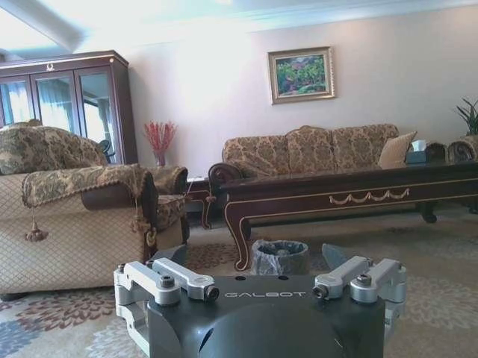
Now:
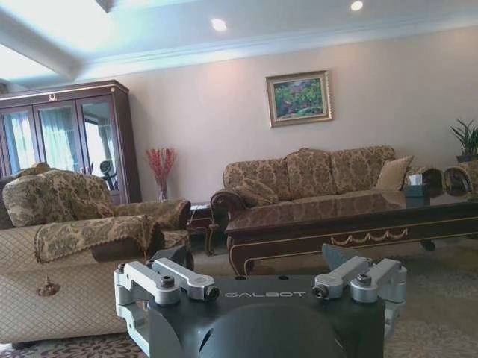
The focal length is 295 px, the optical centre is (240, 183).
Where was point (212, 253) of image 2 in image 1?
[209, 226]
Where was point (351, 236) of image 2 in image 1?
[350, 195]
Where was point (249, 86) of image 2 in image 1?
[251, 62]
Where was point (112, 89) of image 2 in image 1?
[111, 60]
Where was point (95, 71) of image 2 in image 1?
[95, 44]
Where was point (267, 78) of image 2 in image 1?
[270, 54]
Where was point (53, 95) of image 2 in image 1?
[51, 65]
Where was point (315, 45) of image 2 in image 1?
[319, 20]
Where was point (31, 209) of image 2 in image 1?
[20, 157]
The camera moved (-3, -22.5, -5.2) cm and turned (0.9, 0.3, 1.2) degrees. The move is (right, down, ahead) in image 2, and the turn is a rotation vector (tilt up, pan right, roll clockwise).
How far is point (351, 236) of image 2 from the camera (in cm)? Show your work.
Same point in image 1: (350, 195)
Lens distortion: small
Corrected for the turn = (350, 195) rotated by (-0.9, -0.3, -1.2) degrees = (349, 197)
Shift in y = 197 − 236 = -39 px
Pixels from centre = 197 − 183 = 14 px
Depth = (focal length × move down − pixels from centre × move ahead) / shift = (295 × (-22.5) − 14 × (-5.2)) / (-39) = (-6637.5 − (-72.8)) / (-39) = -6564.7 / (-39) = 168.3 cm
